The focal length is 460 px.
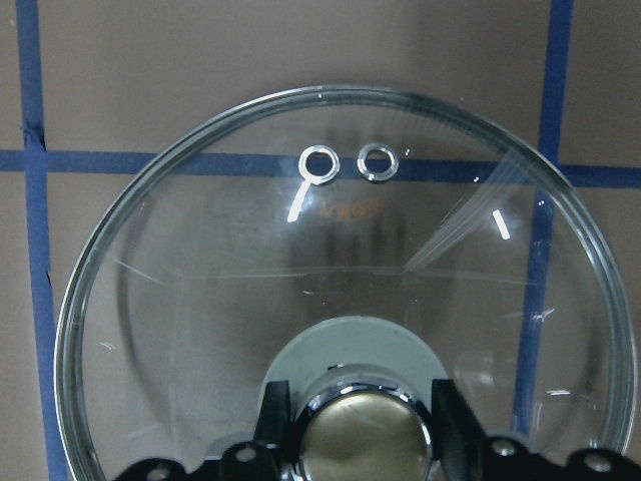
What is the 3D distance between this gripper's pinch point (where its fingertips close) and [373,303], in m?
0.068

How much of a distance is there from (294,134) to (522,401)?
0.569 ft

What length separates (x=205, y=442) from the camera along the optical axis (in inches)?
9.32

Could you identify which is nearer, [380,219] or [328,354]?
[328,354]

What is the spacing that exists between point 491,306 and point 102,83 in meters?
0.208

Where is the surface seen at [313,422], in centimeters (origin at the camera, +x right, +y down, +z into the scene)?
(-0.3, 5.4, 13.8)

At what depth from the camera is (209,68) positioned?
0.208 m

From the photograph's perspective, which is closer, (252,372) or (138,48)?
(138,48)

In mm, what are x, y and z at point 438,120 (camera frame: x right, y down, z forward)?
(50, -53, 206)

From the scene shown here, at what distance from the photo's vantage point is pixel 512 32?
20.6 centimetres

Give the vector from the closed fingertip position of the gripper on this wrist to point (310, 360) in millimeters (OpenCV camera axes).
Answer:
(-17, -17, 0)

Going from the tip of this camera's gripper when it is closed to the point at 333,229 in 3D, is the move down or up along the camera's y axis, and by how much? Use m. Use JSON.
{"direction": "up", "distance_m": 0.063}

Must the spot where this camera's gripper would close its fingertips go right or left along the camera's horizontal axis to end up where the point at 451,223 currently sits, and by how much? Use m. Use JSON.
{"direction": "right", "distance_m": 0.047}

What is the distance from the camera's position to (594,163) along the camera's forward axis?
21.5 cm

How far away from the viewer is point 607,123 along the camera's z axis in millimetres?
212

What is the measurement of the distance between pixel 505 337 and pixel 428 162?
0.094 m

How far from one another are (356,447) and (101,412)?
0.157m

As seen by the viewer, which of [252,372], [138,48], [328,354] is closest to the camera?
[328,354]

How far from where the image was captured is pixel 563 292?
0.221 metres

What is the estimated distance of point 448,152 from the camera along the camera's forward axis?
8.26 inches

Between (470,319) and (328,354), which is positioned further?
(470,319)

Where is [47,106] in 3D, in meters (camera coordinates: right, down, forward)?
(-0.127, -0.061, 0.211)

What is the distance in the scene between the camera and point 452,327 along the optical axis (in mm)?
226

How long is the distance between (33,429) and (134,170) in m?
0.144

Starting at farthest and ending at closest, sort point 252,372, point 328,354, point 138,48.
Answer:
point 252,372 → point 138,48 → point 328,354

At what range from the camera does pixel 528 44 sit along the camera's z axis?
207mm
